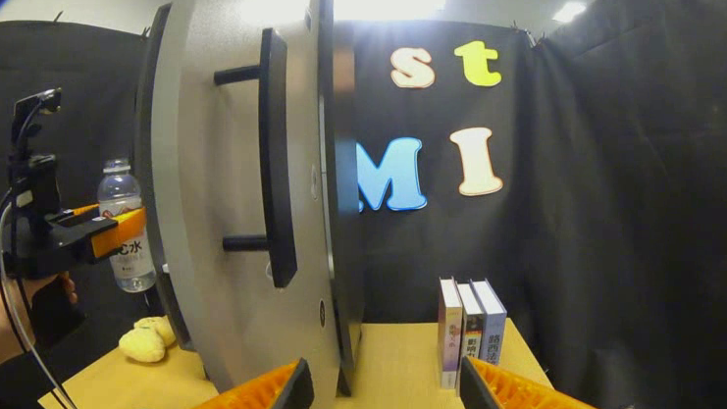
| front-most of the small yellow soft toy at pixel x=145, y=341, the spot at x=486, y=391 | spot at x=486, y=391 |
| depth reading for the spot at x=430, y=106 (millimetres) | 1150 |
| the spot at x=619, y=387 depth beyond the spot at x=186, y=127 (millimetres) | 379 |
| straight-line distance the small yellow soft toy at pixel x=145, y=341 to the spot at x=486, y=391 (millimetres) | 726 |
